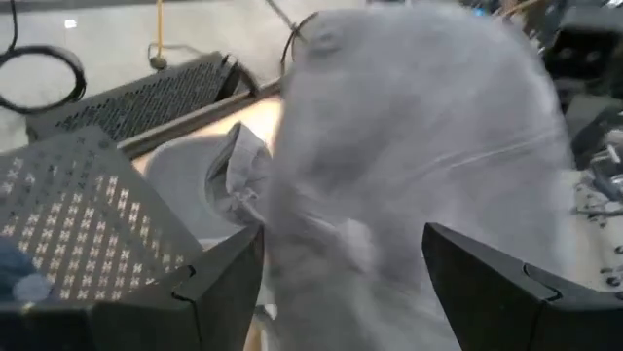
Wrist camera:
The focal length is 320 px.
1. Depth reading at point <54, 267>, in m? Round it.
0.24 m.
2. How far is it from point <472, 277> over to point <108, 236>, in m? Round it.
0.29 m.
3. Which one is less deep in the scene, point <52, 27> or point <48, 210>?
Point <48, 210>.
